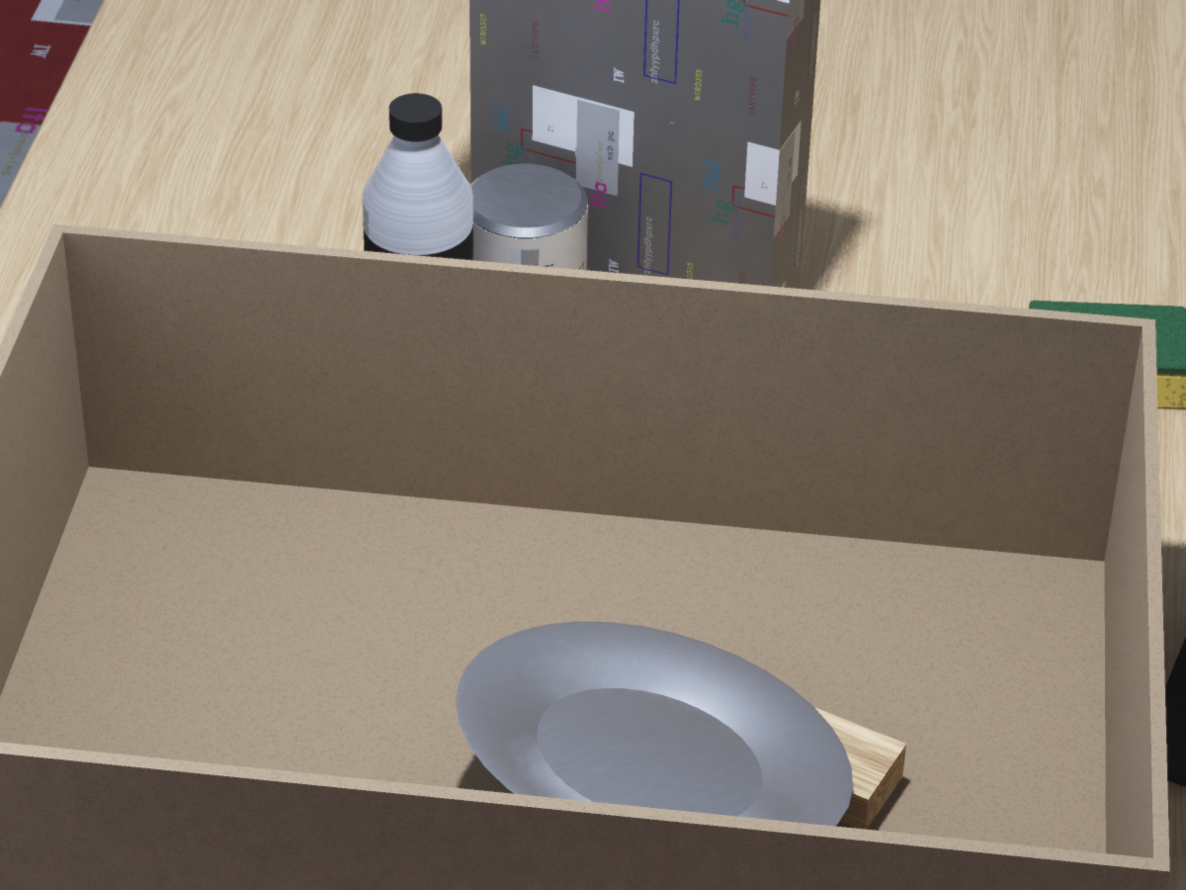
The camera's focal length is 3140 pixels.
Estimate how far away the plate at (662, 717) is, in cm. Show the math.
Real size ≈ 20.1 cm
Opposite edges: (457, 697), (837, 735)
Size in pixels = √((837 − 457)² + (735 − 697)²) = 382 px
Distance = focal length × real size ÷ size in pixels = 3140 × 20.1 ÷ 382 = 165.2 cm
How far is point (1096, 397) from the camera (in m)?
1.701
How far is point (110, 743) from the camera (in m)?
1.650
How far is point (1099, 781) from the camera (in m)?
1.640
